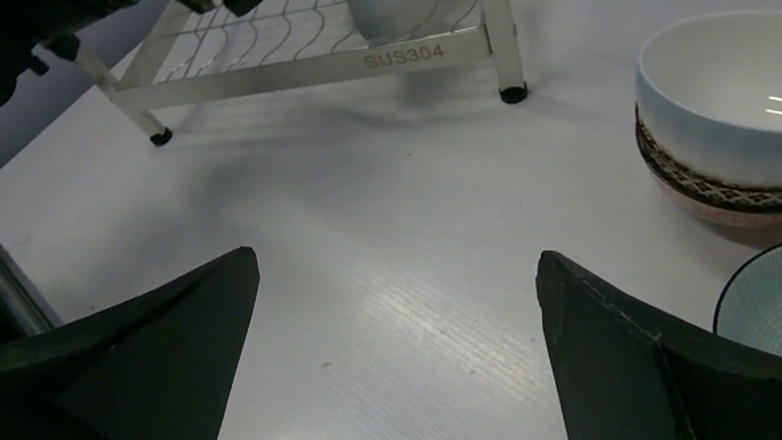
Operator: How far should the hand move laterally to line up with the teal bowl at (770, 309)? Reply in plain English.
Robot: Close to 18.3 centimeters right.
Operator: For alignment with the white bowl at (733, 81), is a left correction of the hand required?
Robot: no
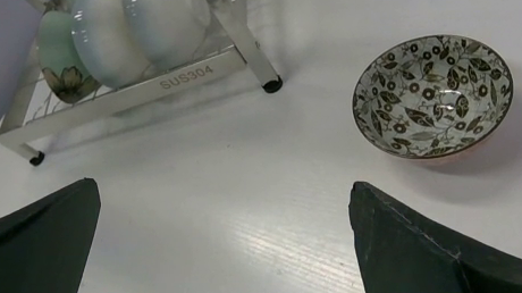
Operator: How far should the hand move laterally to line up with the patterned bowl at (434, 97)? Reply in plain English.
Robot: Close to 17.7 centimeters right.
